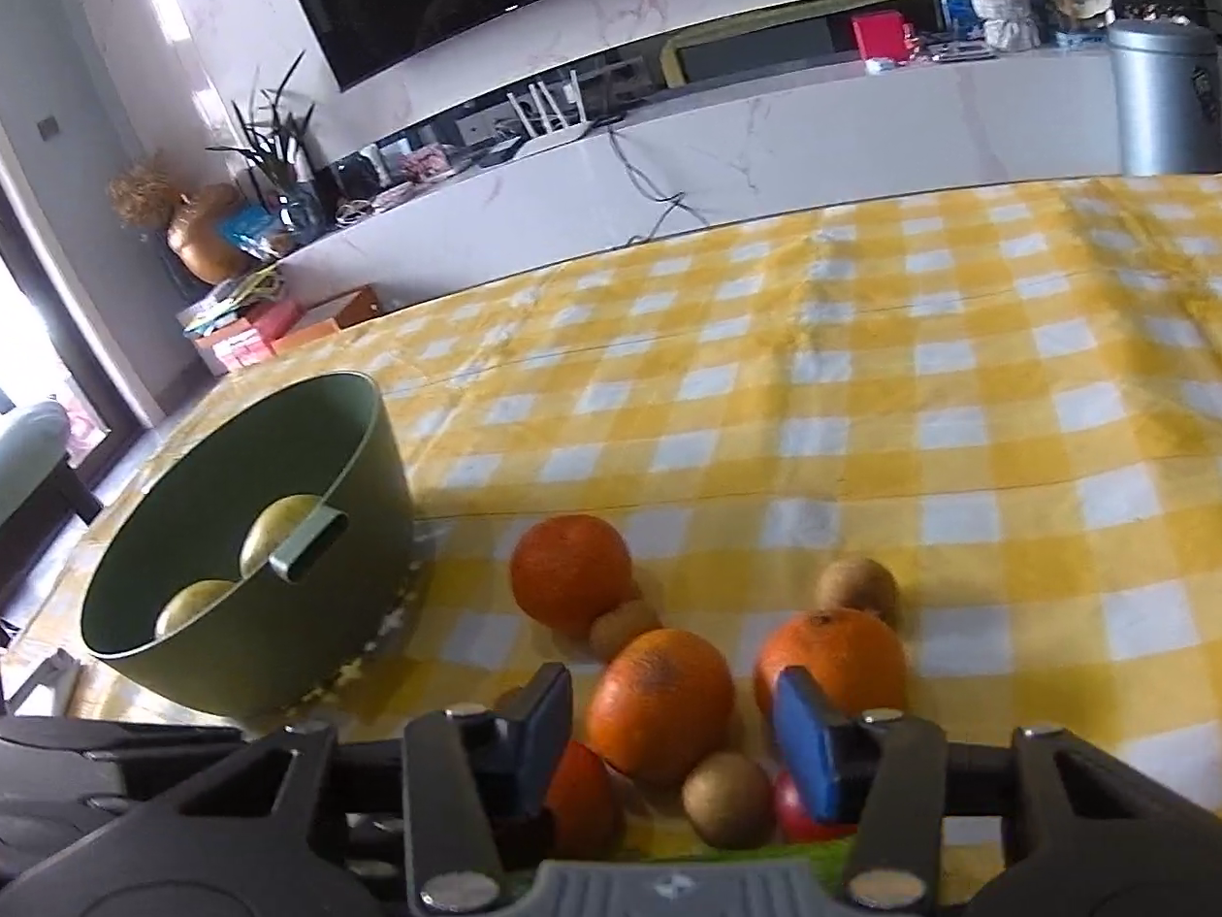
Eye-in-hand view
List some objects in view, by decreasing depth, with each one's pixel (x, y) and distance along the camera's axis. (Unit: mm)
brown vase: [193, 235], 1890 mm
green potted plant: [273, 147], 1840 mm
yellow-green fruit: [283, 515], 300 mm
yellow-green fruit: [191, 601], 278 mm
orange fruit: [567, 572], 254 mm
green pot: [286, 629], 250 mm
brown round fruit: [614, 630], 247 mm
brown round fruit: [861, 583], 225 mm
orange fruit: [664, 703], 194 mm
orange fruit: [581, 798], 190 mm
orange fruit: [859, 663], 188 mm
brown round fruit: [727, 799], 184 mm

